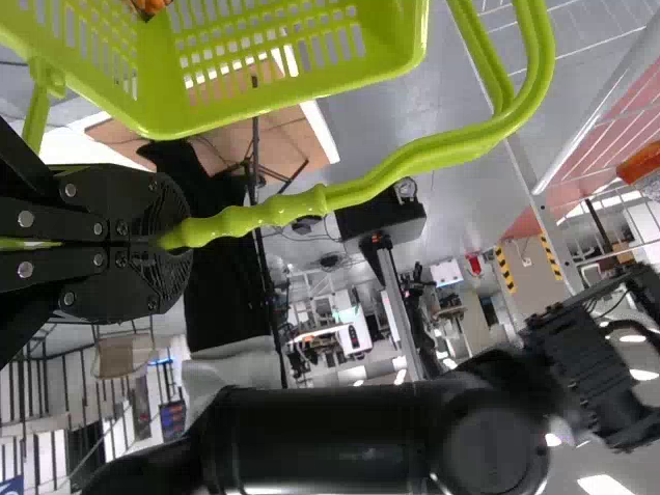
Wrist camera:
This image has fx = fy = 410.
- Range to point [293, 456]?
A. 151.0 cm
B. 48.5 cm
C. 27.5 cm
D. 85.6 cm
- C
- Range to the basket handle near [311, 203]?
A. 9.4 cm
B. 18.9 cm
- B
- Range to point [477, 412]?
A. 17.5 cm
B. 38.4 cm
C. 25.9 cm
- C
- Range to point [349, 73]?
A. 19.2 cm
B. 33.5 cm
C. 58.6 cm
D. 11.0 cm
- B
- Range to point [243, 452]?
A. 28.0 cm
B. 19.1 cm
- A
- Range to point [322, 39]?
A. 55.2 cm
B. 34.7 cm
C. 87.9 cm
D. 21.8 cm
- B
